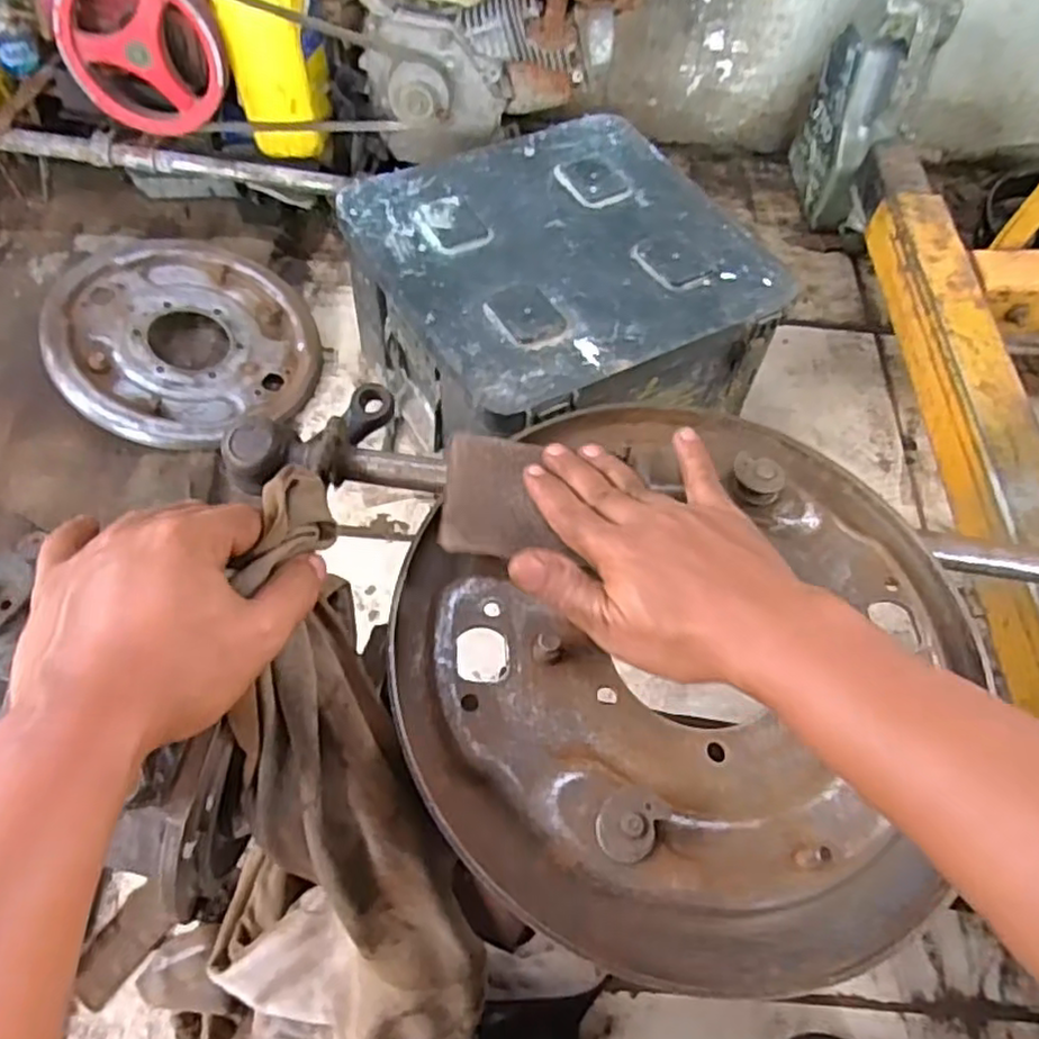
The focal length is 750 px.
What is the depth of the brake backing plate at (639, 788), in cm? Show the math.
Edge pixels: (390, 686), (991, 686)
Real size ≈ 31.1 cm
Size in pixels = 991 - 390 = 601 px
Depth = focal length × real size / size in pixels = 750 × 31.1 / 601 = 38.8 cm
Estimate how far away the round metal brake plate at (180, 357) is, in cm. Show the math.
Edge pixels: (39, 346), (322, 346)
Real size ≈ 34.7 cm
Size in pixels = 322 - 39 = 283 px
Depth = focal length × real size / size in pixels = 750 × 34.7 / 283 = 92.0 cm
